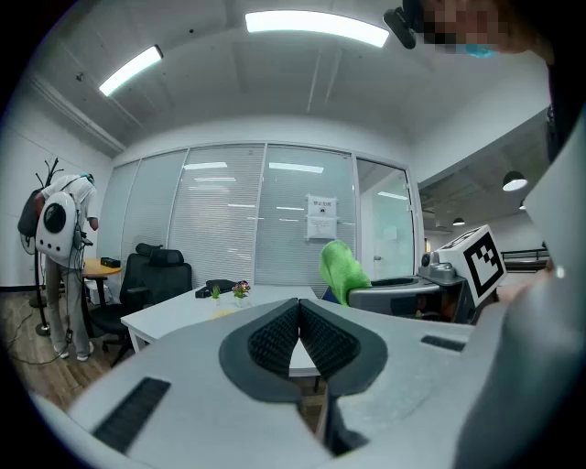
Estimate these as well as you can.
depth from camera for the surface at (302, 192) 1.46 m
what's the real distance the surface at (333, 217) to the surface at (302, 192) 0.43 m
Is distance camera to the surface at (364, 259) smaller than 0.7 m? No
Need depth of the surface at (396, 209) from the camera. 1.61 m
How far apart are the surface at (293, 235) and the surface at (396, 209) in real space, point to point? 1.45 m
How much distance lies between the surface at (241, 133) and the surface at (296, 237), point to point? 1.53 m
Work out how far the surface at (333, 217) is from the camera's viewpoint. 1.44 m
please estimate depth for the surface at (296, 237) 1.40 m
